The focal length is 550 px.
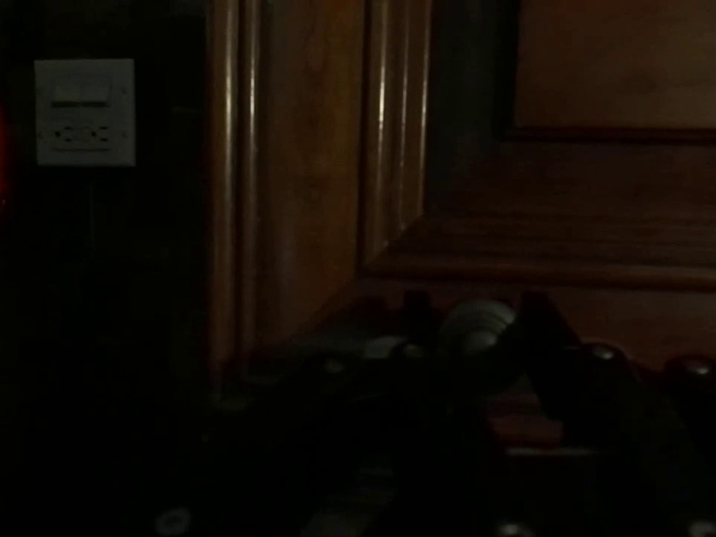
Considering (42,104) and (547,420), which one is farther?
(42,104)

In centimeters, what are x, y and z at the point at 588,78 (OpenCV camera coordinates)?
(7.0, -5.8, 16.5)

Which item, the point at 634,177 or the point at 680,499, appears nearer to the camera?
the point at 680,499

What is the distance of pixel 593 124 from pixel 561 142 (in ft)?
0.033

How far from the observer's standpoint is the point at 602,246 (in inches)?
6.78

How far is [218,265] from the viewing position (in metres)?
0.189

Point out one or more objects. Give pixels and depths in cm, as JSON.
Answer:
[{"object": "round metal knob", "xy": [485, 317], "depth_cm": 15.4}, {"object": "dark wooden cabinet door", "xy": [667, 68], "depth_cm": 16.1}]

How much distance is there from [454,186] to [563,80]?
0.046m

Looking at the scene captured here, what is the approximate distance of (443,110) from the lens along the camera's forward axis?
17.9cm

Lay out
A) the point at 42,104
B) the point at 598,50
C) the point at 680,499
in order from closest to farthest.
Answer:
the point at 680,499 → the point at 598,50 → the point at 42,104

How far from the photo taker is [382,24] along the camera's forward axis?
0.176 m

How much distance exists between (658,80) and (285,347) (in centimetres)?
14.5

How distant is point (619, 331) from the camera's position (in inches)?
6.78

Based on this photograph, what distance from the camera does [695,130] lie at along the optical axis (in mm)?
162

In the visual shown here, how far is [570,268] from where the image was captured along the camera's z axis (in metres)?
0.173

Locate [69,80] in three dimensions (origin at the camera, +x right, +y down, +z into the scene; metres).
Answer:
(-0.309, -0.202, 0.596)

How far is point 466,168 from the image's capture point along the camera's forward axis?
179 mm

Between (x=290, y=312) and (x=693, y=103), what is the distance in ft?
0.465
